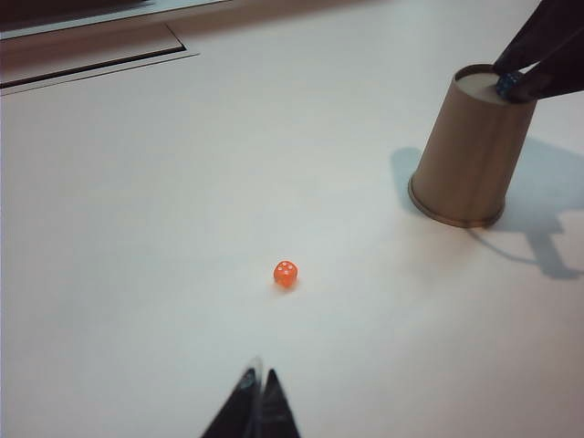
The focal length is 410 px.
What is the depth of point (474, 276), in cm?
27.1
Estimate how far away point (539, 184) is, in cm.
33.7
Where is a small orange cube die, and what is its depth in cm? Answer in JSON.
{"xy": [286, 271], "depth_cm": 25.7}
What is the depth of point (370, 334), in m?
0.241
